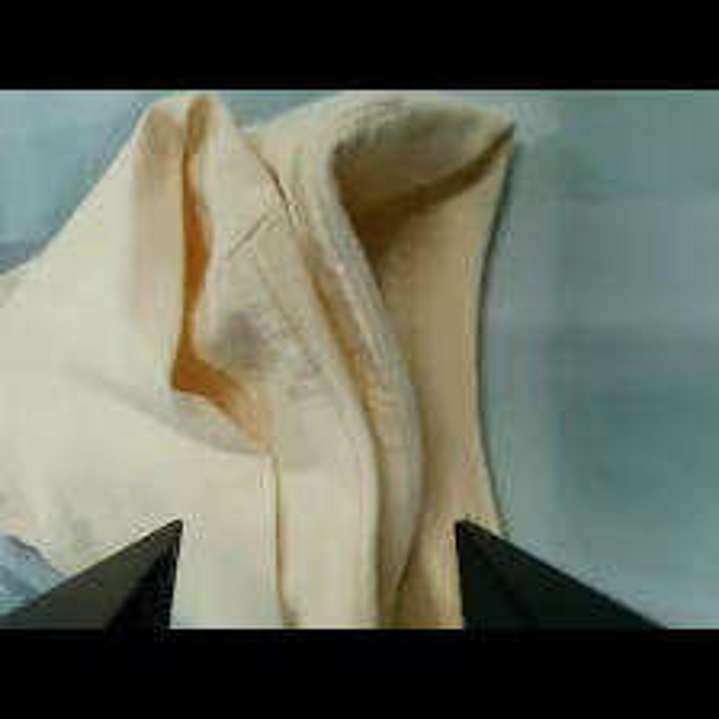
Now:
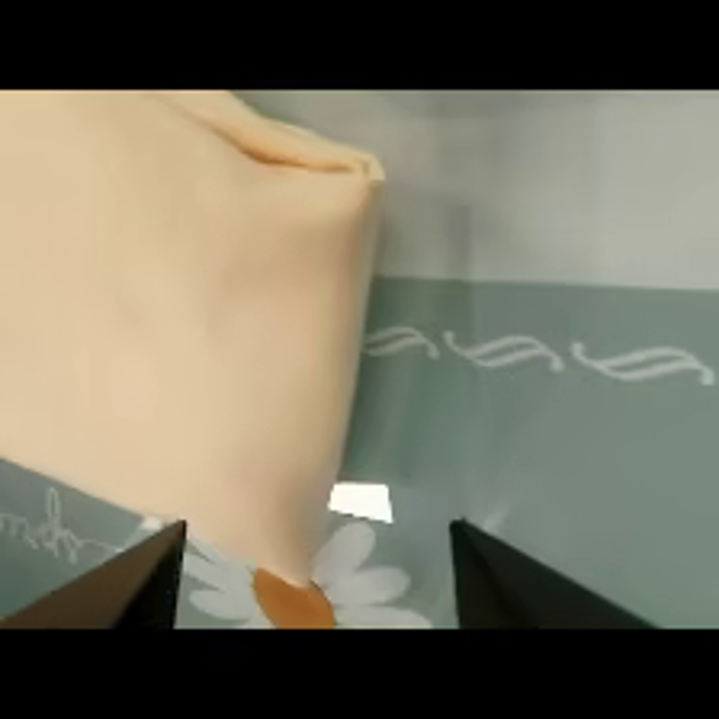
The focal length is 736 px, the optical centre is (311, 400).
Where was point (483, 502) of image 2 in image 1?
out of view
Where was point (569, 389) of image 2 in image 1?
out of view
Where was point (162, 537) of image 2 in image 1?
on the gripper
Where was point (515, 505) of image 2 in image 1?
out of view
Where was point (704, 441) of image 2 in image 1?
out of view
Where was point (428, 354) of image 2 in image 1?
out of view
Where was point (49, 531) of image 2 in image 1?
out of view
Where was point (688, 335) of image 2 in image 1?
out of view
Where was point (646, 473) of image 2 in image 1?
out of view
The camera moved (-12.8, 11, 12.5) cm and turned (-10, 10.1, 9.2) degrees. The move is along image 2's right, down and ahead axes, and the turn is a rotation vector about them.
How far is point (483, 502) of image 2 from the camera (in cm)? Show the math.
Same point in image 1: out of view, so can't triangulate
Estimated depth ≈ 22.0 cm
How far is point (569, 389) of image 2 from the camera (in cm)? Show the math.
Same point in image 1: out of view, so can't triangulate
Estimated depth ≈ 19.1 cm
